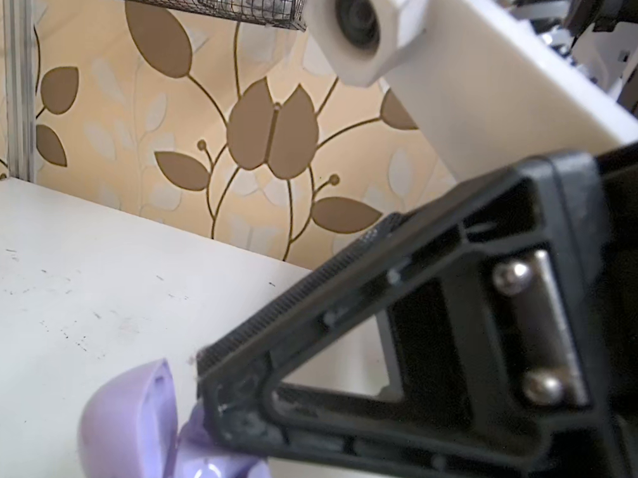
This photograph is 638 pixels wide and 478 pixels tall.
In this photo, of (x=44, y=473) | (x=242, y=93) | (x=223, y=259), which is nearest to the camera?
(x=44, y=473)

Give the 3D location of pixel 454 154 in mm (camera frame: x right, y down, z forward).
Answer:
(39, -24, 146)

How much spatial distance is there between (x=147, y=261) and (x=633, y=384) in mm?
546

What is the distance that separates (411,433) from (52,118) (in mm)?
855

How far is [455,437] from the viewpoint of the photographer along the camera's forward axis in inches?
3.75

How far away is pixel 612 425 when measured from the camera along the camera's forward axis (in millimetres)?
92

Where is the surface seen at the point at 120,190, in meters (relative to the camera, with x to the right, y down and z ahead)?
(-0.378, -0.087, 0.751)

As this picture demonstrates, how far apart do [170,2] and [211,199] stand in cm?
29.8

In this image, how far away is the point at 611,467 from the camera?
9.0 cm

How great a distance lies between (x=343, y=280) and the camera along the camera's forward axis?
94 millimetres

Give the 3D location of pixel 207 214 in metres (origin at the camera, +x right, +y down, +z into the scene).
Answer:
(-0.206, -0.040, 0.751)

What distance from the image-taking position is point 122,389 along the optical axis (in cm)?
7.7

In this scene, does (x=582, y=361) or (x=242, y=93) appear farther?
(x=242, y=93)

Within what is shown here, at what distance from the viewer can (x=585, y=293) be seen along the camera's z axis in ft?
0.306

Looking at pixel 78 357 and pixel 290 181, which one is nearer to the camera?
pixel 78 357

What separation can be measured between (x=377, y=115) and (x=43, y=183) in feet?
2.090

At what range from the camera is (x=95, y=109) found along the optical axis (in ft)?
2.340

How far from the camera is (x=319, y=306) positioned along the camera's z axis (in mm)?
92

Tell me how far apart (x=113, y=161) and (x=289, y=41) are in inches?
14.46

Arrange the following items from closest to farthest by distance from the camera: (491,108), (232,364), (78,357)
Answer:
(232,364)
(491,108)
(78,357)

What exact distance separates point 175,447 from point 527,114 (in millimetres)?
112

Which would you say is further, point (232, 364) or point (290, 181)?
point (290, 181)

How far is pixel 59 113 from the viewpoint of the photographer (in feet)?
2.360
